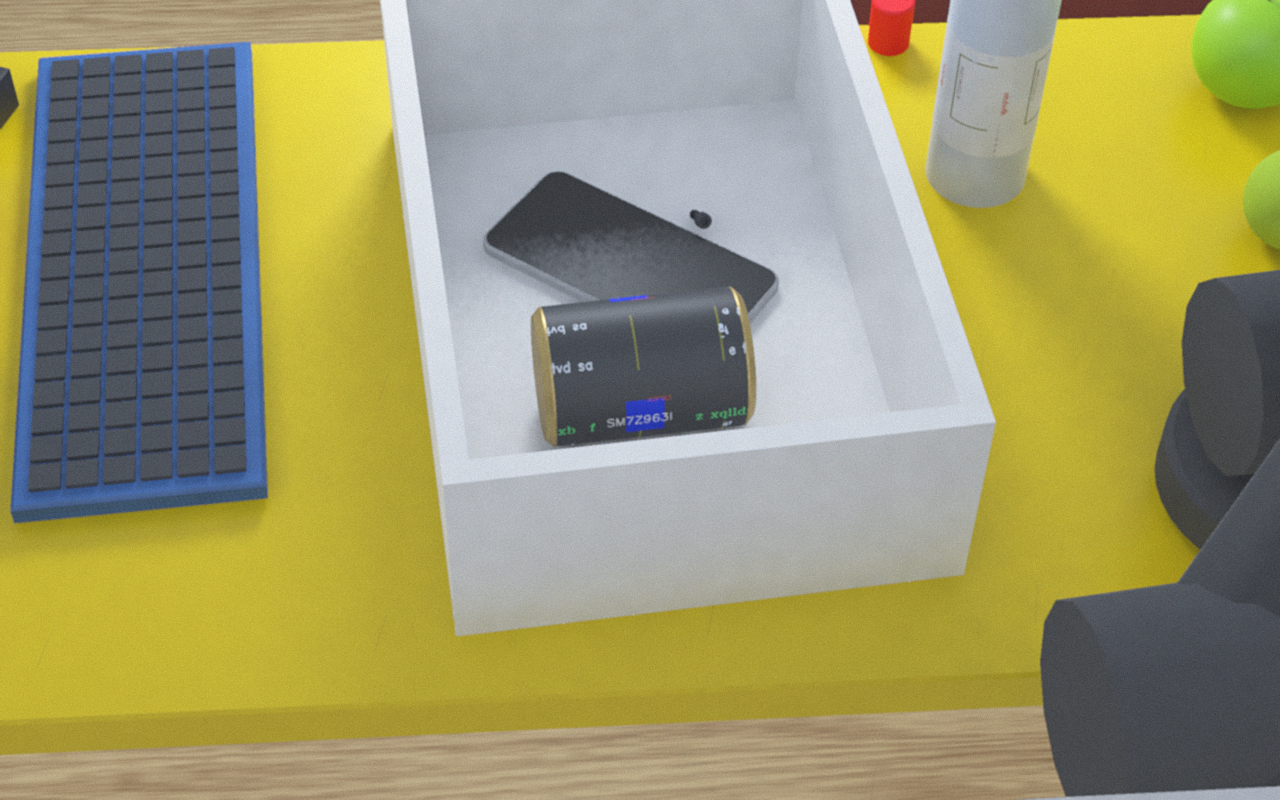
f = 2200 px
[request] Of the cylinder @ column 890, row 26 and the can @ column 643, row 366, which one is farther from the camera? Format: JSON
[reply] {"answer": "cylinder"}
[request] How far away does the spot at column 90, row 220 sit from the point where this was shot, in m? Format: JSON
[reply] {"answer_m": 1.26}
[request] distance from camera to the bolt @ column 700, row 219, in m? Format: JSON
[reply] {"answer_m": 1.26}
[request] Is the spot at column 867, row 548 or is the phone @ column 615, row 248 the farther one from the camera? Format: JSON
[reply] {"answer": "phone @ column 615, row 248"}
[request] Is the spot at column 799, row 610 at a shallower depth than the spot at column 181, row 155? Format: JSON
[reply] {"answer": true}
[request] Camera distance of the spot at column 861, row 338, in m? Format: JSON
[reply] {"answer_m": 1.22}
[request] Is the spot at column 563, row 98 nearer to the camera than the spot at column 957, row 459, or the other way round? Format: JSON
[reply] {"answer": "spot at column 957, row 459"}
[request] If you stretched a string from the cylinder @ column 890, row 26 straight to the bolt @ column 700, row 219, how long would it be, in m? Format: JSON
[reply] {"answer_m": 0.21}
